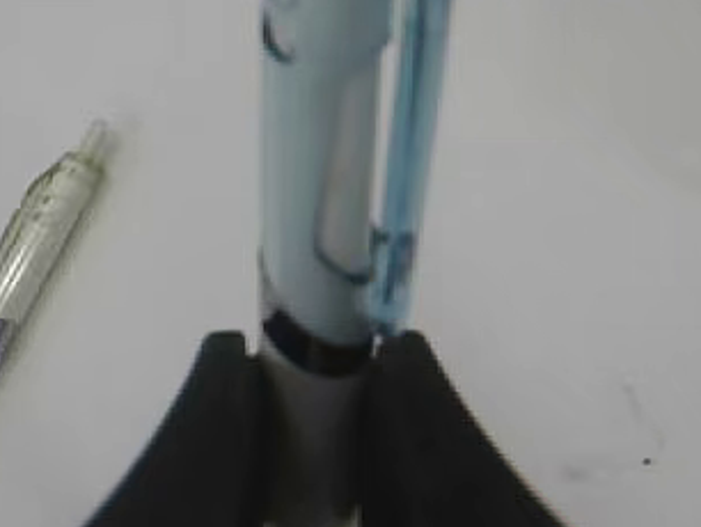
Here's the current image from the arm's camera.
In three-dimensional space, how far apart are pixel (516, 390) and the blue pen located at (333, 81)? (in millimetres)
About 159 millimetres

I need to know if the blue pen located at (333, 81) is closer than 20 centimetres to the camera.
Yes

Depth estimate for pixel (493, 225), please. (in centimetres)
About 25.8 centimetres

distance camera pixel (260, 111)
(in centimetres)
About 27.9 centimetres

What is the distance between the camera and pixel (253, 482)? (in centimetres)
About 9.8 centimetres

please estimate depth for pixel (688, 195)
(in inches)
About 10.0 inches

